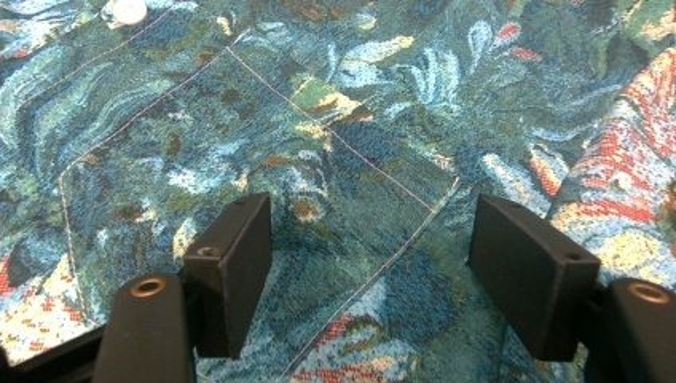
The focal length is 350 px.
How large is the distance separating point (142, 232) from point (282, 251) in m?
0.041

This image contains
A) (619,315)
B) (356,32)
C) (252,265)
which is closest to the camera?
(619,315)

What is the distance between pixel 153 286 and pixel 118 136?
0.275 ft

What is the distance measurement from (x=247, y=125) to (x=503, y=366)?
4.24 inches

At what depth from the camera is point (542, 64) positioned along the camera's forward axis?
0.138 m

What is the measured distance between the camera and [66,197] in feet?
0.352

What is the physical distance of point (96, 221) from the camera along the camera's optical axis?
0.102 metres

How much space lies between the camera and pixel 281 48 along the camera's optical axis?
15.3cm

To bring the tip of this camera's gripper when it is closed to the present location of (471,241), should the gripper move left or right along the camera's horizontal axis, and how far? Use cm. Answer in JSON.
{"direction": "right", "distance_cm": 2.8}

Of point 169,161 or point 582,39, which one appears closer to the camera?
point 169,161

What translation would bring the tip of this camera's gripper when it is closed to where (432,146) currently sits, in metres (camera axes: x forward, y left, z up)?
(0.001, -0.022, 0.021)

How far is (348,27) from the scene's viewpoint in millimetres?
157

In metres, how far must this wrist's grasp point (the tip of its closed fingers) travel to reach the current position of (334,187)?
0.014

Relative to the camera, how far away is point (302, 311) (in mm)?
90

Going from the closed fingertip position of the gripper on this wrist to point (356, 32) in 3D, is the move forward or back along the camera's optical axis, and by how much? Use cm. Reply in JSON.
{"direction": "forward", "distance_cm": 4.2}

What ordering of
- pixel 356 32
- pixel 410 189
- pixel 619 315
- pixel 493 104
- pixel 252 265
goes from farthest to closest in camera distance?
pixel 356 32, pixel 493 104, pixel 410 189, pixel 252 265, pixel 619 315

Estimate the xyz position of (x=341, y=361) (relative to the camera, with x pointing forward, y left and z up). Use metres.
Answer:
(0.086, -0.001, -0.042)

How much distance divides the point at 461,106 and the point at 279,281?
0.087 meters

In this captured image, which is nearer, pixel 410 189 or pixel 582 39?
pixel 410 189

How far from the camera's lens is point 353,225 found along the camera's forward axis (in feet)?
0.323

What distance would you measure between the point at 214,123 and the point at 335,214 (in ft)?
0.203

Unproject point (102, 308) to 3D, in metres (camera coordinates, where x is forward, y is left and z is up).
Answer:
(0.090, 0.062, -0.031)

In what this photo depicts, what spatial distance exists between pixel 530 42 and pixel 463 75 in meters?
0.039

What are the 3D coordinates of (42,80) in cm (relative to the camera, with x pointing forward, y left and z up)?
(14.4, 12.3, 4.6)

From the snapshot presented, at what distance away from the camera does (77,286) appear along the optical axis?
93 mm

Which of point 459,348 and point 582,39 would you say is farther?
point 582,39

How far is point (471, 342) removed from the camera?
0.086 metres
